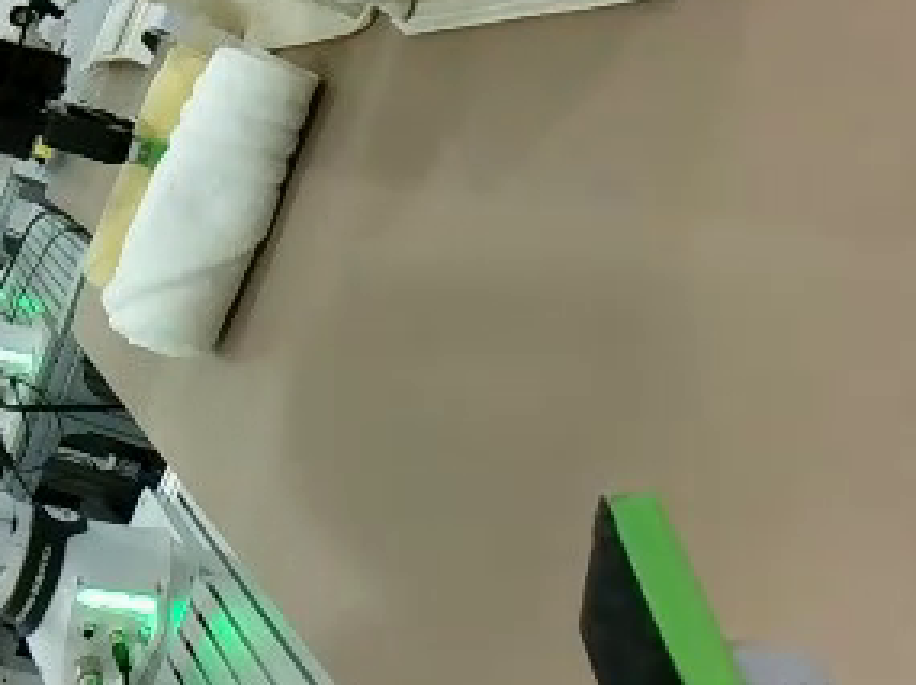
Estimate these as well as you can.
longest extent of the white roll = 20.7 centimetres
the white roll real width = 8.2 centimetres
